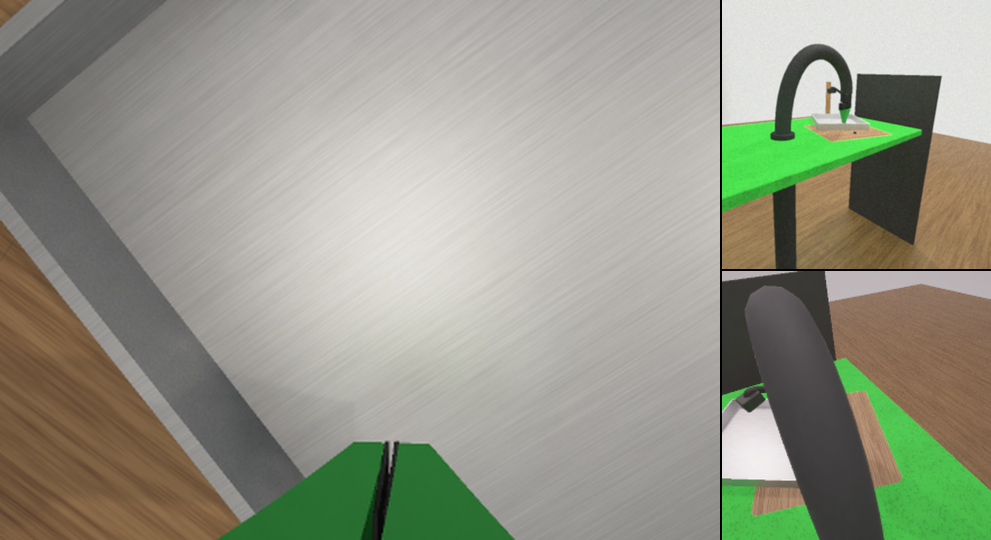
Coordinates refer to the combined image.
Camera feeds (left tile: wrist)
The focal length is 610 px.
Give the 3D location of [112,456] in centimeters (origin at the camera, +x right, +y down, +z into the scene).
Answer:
(-7.4, 5.6, 19.1)

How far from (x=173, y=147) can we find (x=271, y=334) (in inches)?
2.24

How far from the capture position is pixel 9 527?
0.659ft

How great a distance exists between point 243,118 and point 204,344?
0.209 feet

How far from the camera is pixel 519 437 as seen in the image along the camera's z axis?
0.167 meters

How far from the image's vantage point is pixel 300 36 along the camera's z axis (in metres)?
0.156

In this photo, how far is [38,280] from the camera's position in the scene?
0.183m

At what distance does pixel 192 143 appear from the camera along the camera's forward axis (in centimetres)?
16.5

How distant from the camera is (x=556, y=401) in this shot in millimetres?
164

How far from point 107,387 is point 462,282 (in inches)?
4.29

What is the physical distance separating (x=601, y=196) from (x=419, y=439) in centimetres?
8.3

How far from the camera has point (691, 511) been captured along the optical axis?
16.4 centimetres

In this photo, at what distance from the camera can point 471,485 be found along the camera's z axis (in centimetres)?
17.2

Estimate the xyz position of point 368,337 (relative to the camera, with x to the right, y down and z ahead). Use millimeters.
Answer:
(2, 19, 168)

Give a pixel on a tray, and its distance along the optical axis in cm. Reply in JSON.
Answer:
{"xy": [528, 227], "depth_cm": 15.6}
